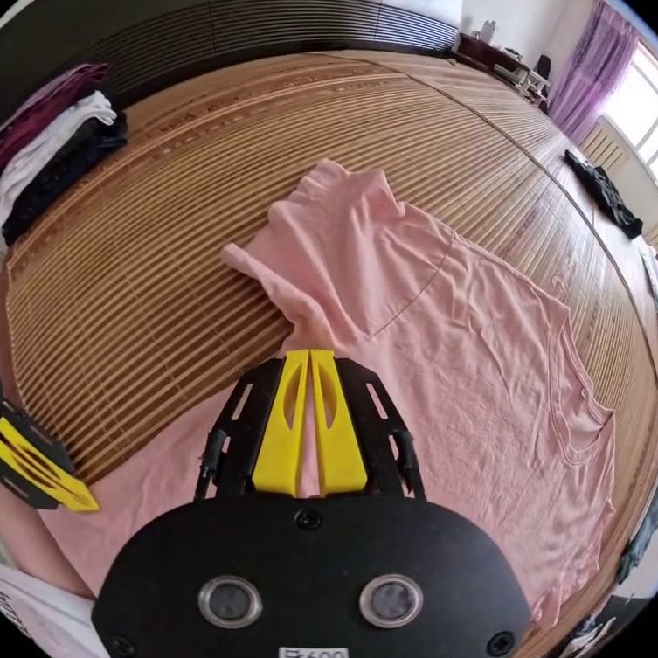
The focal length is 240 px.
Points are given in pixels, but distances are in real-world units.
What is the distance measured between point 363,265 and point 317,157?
7.51 inches

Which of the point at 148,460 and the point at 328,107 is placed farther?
the point at 328,107

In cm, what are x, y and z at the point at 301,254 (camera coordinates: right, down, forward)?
(-2.5, -7.0, 22.5)

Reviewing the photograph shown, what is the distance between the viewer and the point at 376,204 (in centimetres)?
24.4

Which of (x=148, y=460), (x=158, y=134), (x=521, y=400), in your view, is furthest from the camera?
(x=158, y=134)

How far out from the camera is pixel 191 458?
0.17 metres

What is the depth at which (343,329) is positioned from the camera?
0.702 ft

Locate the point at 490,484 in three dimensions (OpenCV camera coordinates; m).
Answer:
(0.171, 0.162, 0.195)

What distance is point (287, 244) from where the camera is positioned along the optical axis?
230mm

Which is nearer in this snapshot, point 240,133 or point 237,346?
point 237,346

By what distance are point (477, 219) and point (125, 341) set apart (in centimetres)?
45.9

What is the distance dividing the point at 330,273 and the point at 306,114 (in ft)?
1.07

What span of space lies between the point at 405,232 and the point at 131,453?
37.3 cm

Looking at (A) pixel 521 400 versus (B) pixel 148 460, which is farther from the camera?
(A) pixel 521 400

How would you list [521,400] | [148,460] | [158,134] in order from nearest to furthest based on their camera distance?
[148,460]
[521,400]
[158,134]

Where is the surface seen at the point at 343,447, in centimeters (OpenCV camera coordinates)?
(0.5, 3.6, 7.0)

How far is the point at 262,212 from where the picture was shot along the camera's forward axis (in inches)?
10.02

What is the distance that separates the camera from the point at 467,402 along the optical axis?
218 mm

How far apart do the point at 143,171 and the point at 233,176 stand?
0.530ft

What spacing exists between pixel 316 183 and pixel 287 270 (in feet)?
0.42

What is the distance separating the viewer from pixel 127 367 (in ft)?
0.62

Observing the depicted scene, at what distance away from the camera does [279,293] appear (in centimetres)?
21.2

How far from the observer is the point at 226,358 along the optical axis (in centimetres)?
20.6
